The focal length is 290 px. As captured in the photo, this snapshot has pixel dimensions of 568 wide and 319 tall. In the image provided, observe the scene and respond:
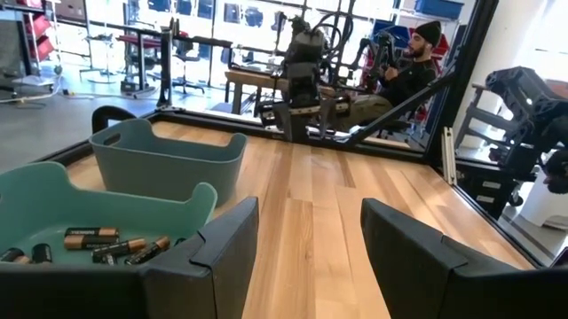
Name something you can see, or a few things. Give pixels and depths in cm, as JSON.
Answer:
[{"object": "table", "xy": [306, 195], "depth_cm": 49.9}]

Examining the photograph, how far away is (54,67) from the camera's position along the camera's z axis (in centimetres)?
358.3

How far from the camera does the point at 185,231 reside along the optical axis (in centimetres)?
33.0

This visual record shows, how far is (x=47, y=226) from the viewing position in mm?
311

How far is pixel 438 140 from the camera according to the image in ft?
2.432

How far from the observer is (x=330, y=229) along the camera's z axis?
412 mm

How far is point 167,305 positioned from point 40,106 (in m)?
4.000

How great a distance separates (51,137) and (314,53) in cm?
271.2

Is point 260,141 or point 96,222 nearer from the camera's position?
point 96,222

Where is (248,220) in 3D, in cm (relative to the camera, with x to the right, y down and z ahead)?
(-1.1, 1.7, 8.6)

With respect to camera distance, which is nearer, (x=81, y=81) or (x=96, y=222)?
(x=96, y=222)

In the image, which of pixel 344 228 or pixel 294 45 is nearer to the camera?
pixel 344 228

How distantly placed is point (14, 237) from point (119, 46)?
4147mm

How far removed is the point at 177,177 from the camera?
381 mm

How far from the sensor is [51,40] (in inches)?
135.99

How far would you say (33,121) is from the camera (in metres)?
2.620

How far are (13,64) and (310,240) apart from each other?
4.193m

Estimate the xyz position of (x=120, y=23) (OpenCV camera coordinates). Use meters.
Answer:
(-1.971, -1.657, 3.378)
